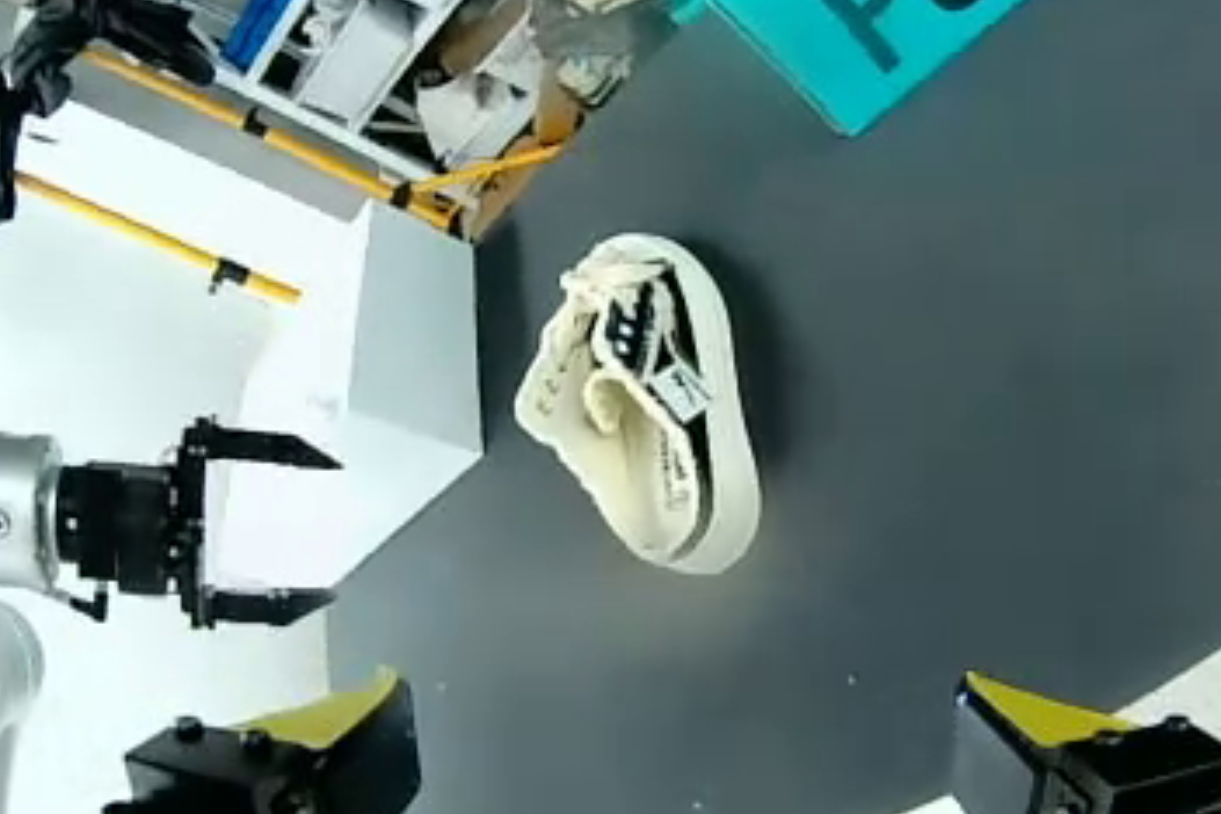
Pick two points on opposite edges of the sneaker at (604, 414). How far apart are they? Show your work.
Actual size: about 13.2 cm
Edges: (526, 429), (738, 391)
Apparent size = sqrt((738 - 526)^2 + (429 - 391)^2) = 215 px
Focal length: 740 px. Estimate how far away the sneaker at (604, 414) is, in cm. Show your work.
Distance = focal length * actual size / apparent size = 740 * 13.2 / 215 = 45.4 cm
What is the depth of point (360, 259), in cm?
65.4
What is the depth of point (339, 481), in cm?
63.0
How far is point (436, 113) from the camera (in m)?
2.469
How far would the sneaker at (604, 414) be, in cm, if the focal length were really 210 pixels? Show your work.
Distance = focal length * actual size / apparent size = 210 * 13.2 / 215 = 12.9 cm
